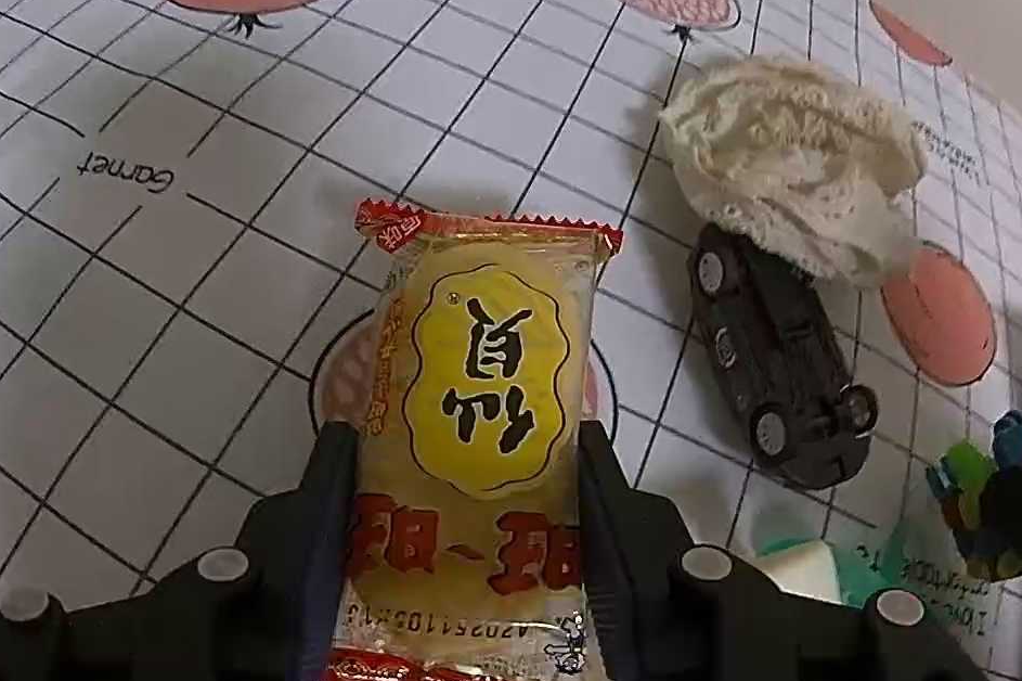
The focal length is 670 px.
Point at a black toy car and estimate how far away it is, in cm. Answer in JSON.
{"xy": [774, 355], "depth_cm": 14.6}
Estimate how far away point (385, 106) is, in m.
0.198
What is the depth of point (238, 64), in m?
0.197
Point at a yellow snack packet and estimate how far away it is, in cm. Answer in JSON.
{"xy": [461, 604], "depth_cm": 9.6}
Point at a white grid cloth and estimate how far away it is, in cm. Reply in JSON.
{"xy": [106, 349], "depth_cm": 14.3}
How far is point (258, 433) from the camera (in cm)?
14.1
